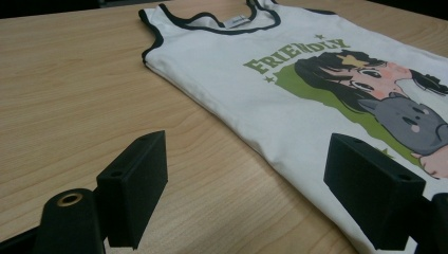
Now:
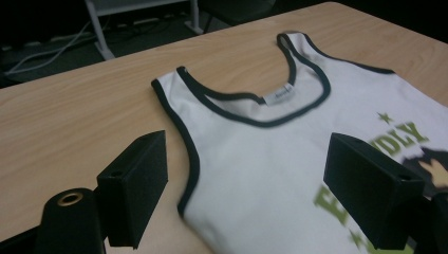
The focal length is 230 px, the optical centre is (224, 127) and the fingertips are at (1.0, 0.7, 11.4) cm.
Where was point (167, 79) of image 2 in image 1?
[150, 11]
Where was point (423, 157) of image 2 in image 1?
[340, 53]
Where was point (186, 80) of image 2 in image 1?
[165, 11]
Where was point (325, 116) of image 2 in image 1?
[271, 34]
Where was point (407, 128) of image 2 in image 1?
[335, 41]
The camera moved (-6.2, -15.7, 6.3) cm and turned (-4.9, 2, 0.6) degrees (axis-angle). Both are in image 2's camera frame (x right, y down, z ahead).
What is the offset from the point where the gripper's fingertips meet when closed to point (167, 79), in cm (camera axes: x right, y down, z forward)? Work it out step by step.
Same point in image 1: (150, 11)
Lens distortion: small
With the camera's turn undone = (150, 11) rotated by (4.9, -2, -0.6) degrees = (136, -16)
Shift in y = -16 - 79 = -95 px
Pixels from centre = -16 - 127 = -143 px
Depth = (focal length · move down - pixels from centre · move ahead) / shift = (230 · (-15.7) - (-143) · 6.3) / (-95) = (-3611 - (-900.9)) / (-95) = -2710.1 / (-95) = 28.5 cm
Right of the camera = (x - centre x) · depth / focal length = (167 - 224) · 28.5 / 230 = -7.1 cm
Down from the camera = (y - centre y) · depth / focal length = (79 - 127) · 28.5 / 230 = -5.9 cm
Offset = (right, down, depth) - fingertips = (-7.1, -5.9, 28.5) - (1.0, 0.7, 11.4) = (-8.1, -6.6, 17.1) cm
Between the fingers? no
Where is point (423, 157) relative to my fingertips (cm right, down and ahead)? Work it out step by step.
Same point in image 1: (340, 53)
Lens distortion: small
With the camera's turn undone = (340, 53) rotated by (4.9, -2, -0.6) degrees = (333, 31)
Shift in y = 31 - 157 = -126 px
Pixels from centre = 31 - 127 = -96 px
Depth = (focal length · move down - pixels from centre · move ahead) / shift = (230 · (-15.7) - (-96) · 6.3) / (-126) = (-3611 - (-604.8)) / (-126) = -3006.2 / (-126) = 23.9 cm
Right of the camera ≈ 20.9 cm
Down from the camera ≈ 3.1 cm
Offset = (right, down, depth) - fingertips = (20.9, 3.1, 23.9) - (1.0, 0.7, 11.4) = (19.9, 2.4, 12.5) cm
Between the fingers? no
